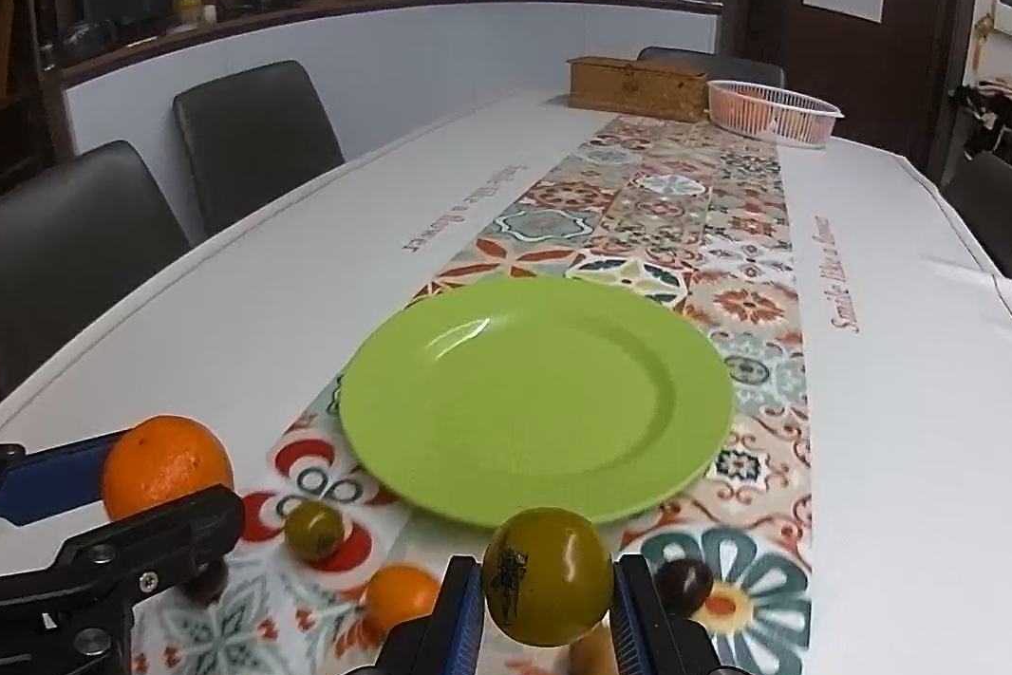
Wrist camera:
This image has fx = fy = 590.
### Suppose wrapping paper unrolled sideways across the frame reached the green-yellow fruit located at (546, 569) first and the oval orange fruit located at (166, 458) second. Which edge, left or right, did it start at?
right

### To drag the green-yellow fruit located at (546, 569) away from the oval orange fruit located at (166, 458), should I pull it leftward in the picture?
no

